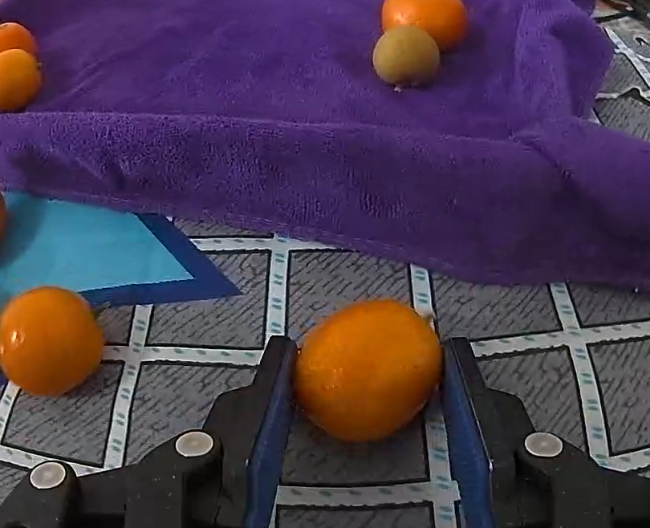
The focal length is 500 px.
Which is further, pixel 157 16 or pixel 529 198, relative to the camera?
pixel 157 16

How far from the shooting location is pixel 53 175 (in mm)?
164

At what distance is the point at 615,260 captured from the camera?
0.128 m

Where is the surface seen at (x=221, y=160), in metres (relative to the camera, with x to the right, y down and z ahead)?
(-0.032, -0.030, 0.144)

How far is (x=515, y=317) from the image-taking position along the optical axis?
0.134 m

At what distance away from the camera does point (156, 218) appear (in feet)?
0.551

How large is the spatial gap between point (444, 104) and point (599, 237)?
0.295 ft

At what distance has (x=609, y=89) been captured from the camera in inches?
7.62

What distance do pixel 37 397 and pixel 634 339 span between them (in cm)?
18.0

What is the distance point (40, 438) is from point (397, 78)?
0.183 metres

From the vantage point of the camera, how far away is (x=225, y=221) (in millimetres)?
161

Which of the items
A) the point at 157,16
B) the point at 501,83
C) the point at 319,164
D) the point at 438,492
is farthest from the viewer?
the point at 157,16

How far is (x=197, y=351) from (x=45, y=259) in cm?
7.5

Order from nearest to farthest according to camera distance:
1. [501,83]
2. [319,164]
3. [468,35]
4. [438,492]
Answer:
[438,492] → [319,164] → [501,83] → [468,35]

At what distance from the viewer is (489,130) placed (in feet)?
0.574

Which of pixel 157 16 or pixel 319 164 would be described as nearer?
pixel 319 164

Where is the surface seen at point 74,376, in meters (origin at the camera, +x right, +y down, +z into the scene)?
(-0.071, 0.033, 0.124)

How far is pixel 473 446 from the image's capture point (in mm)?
78

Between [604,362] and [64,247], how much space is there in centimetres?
18.2

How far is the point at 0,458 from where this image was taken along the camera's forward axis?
0.379ft

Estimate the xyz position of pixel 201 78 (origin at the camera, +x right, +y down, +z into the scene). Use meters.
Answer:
(-0.058, -0.084, 0.212)

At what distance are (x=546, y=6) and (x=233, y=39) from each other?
15.2 centimetres

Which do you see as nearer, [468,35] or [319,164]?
[319,164]
